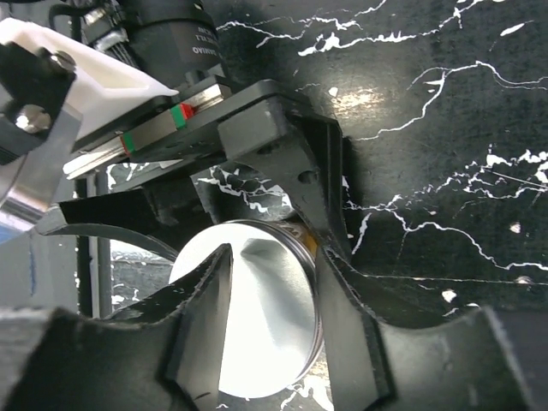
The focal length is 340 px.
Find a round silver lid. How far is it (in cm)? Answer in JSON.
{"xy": [272, 342], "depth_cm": 14.9}
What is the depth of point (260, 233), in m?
0.15
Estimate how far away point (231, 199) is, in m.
0.24
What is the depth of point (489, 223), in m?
0.18
